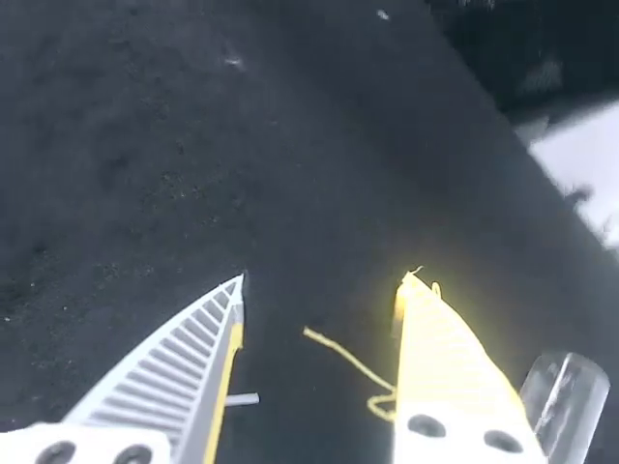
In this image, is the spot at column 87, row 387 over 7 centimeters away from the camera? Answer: Yes.
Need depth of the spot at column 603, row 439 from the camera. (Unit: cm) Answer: It's roughly 30.3 centimeters from the lens.
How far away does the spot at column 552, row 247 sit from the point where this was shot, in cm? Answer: About 34.8 centimeters.
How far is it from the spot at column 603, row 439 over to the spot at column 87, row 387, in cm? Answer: I get 33.4 centimeters.
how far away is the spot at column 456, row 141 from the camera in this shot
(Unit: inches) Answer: It's about 13.0 inches away.
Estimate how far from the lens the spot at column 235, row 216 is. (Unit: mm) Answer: Close to 219 millimeters.
